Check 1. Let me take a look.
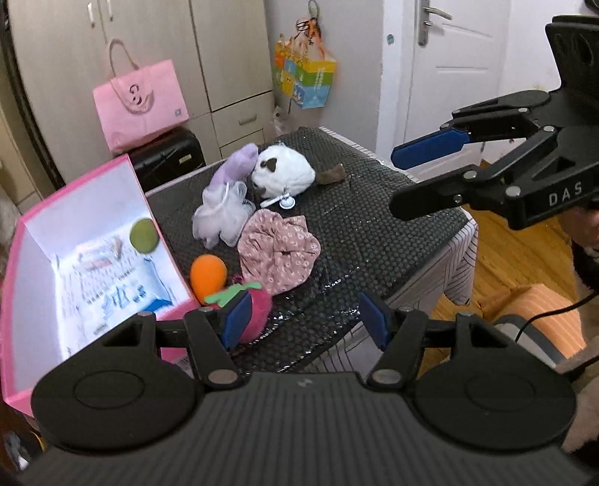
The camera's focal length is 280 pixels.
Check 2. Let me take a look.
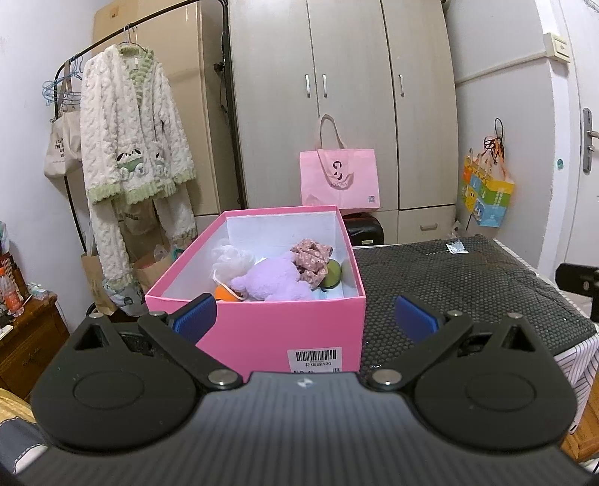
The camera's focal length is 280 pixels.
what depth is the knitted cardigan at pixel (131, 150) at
The camera's distance to the knitted cardigan at pixel (131, 150) comes out to 0.834 meters.
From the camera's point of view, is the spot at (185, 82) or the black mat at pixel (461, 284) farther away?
When the black mat at pixel (461, 284) and the spot at (185, 82) are compared by camera distance, the farther is the spot at (185, 82).
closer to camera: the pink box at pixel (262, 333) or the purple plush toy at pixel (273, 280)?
Measured from the camera, the closer of the pink box at pixel (262, 333) and the purple plush toy at pixel (273, 280) is the pink box.
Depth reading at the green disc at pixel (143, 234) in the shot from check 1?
The estimated depth of the green disc at pixel (143, 234) in the shot from check 1 from the camera is 0.323 meters.
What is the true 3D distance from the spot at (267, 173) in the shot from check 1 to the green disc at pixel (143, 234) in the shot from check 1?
The straight-line distance between the spot at (267, 173) in the shot from check 1 and the green disc at pixel (143, 234) in the shot from check 1 is 0.184 meters.
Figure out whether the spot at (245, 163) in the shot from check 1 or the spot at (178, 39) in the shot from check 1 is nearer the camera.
Weighing the spot at (178, 39) in the shot from check 1 against the spot at (245, 163) in the shot from check 1 for camera distance, the nearer is the spot at (245, 163) in the shot from check 1.
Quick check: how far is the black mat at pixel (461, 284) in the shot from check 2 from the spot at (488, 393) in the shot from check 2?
The black mat at pixel (461, 284) in the shot from check 2 and the spot at (488, 393) in the shot from check 2 sit about 0.408 meters from each other.
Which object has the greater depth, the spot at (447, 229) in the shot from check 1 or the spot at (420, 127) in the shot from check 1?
Of the spot at (447, 229) in the shot from check 1 and the spot at (420, 127) in the shot from check 1, the more remote from the camera is the spot at (420, 127) in the shot from check 1.
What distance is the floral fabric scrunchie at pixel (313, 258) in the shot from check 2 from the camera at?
The camera depth at the floral fabric scrunchie at pixel (313, 258) in the shot from check 2 is 0.391 meters.
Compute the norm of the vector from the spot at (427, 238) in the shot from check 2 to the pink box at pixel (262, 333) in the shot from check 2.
The distance of the spot at (427, 238) in the shot from check 2 from the pink box at pixel (262, 333) in the shot from check 2 is about 1.306 meters.
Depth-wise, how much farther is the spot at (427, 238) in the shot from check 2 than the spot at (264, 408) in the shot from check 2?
Relative to the camera, the spot at (427, 238) in the shot from check 2 is deeper than the spot at (264, 408) in the shot from check 2 by 1.292 meters.
